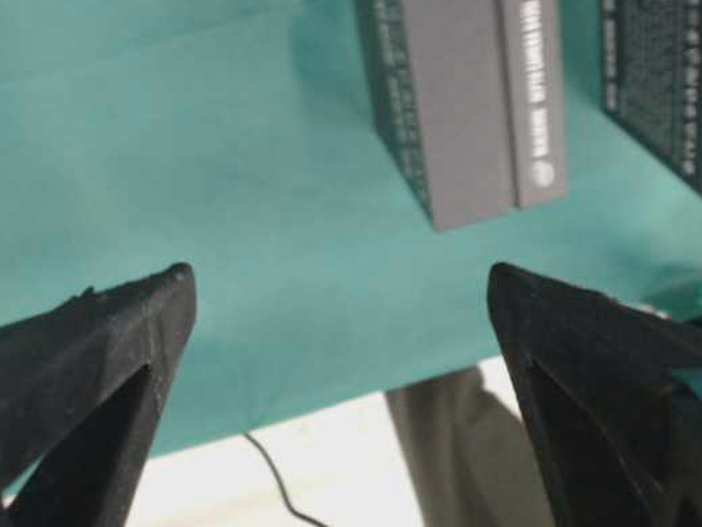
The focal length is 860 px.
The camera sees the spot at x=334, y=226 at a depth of 43 centimeters.
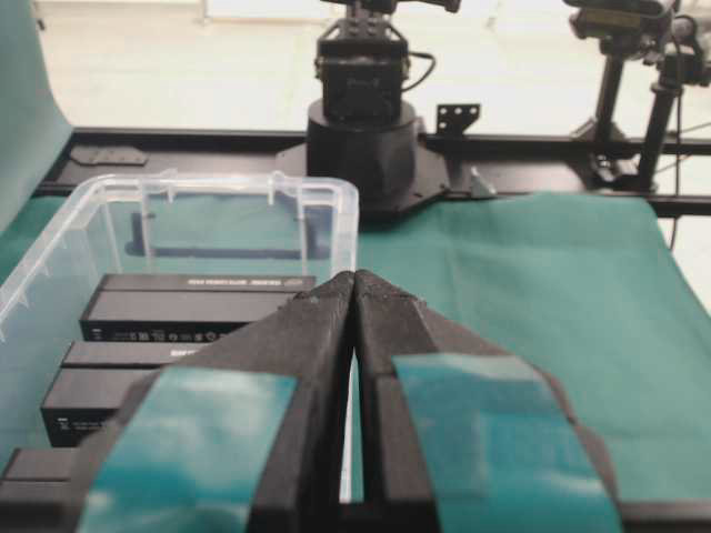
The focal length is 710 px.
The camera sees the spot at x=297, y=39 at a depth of 384 centimeters.
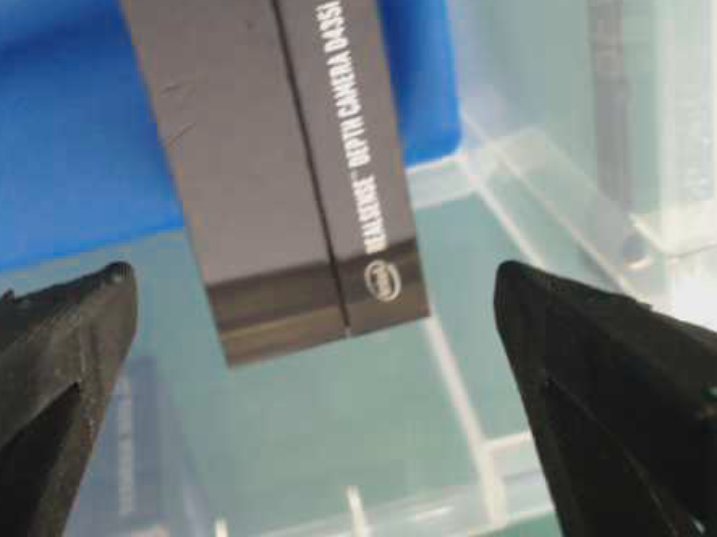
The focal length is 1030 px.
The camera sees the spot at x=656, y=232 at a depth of 21 centimeters.
